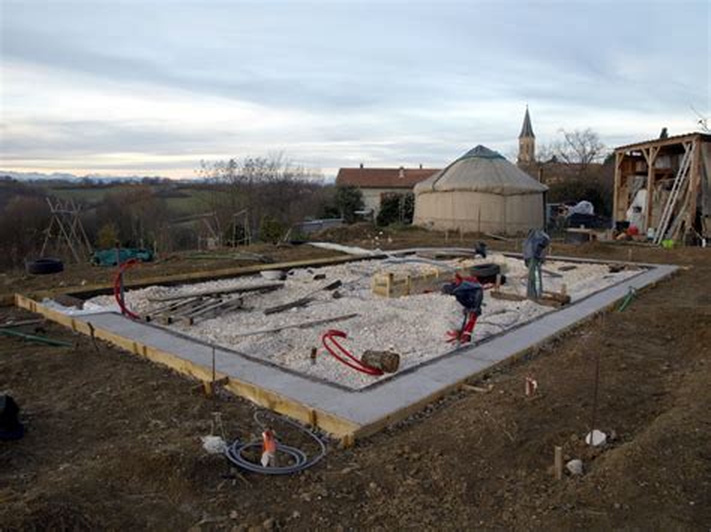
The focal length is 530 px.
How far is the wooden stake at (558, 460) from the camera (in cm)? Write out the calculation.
Endpoints: (558, 445), (558, 479)
Real span ≈ 17.0 cm
Span in pixels = 479 - 445 = 34 px
Distance from the camera = focal length × real span / span in pixels = 530 × 17.0 / 34 = 265.0 cm
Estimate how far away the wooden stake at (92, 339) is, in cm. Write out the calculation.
Endpoints: (88, 322), (97, 352)
Real span ≈ 31.4 cm
Span in pixels = √((97 - 88)² + (352 - 322)²) = 31 px
Distance from the camera = focal length × real span / span in pixels = 530 × 31.4 / 31 = 536.8 cm
